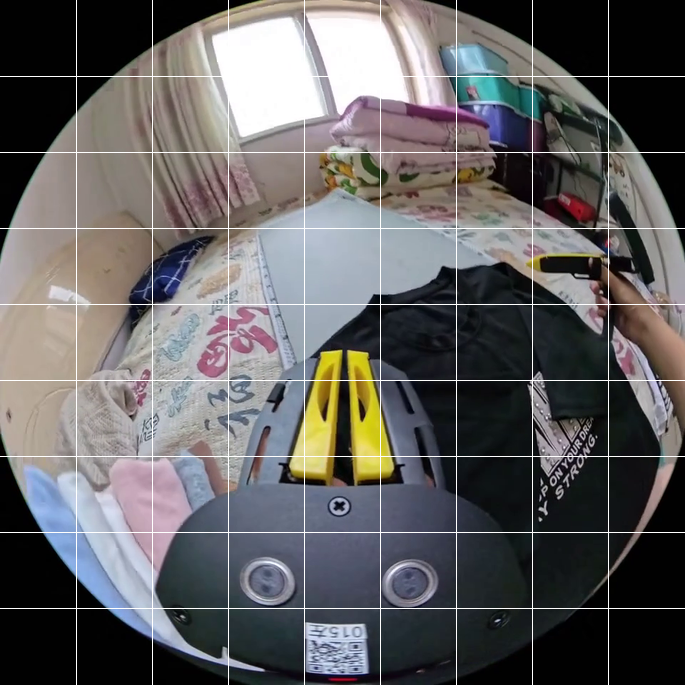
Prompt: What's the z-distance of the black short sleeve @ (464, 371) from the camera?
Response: ~231 millimetres.

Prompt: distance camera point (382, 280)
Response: ~375 millimetres.

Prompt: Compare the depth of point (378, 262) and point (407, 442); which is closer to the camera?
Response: Point (407, 442).

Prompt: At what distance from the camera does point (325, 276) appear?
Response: ~422 millimetres.

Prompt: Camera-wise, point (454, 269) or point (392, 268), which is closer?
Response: Point (454, 269).

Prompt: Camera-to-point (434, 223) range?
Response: ~527 millimetres.

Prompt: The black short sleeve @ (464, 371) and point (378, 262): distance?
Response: ~299 millimetres.

